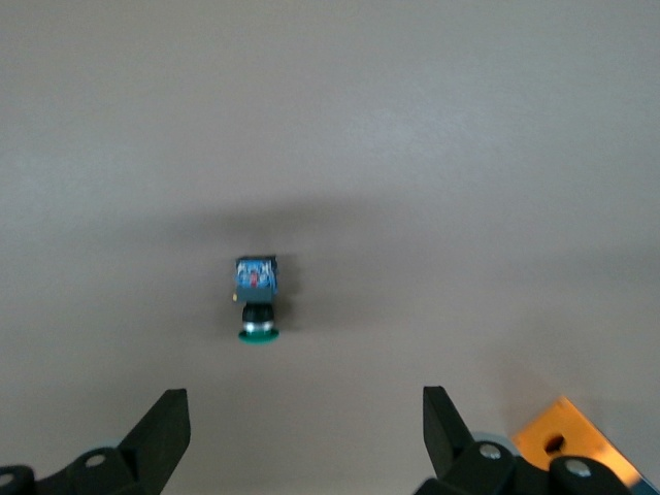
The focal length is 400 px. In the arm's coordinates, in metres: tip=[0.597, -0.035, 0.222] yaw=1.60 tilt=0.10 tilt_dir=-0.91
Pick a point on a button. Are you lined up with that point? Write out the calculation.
Button: at (258, 300)
Spot straight below the gripper: (337, 273)
Offset right in the image: about -0.069 m
Offset up in the image: about -0.018 m
Image right, in the arm's axes = (cos(yaw), sin(yaw)) = (cos(1.60), sin(1.60)) = (-0.029, 1.000)
Image up, in the arm's axes = (-sin(yaw), cos(yaw)) = (-1.000, -0.029)
Move = offset right * image right + offset up * image up = -0.069 * (-0.029, 1.000) + (-0.018) * (-1.000, -0.029) = (0.020, -0.068) m
New position = tip + move = (0.597, -0.035) + (0.020, -0.068) = (0.617, -0.103) m
Length of the move = sqrt(0.020^2 + (-0.068)^2) = 0.071 m
Lined up (within 0.02 m)? 0.071 >= 0.02, so no
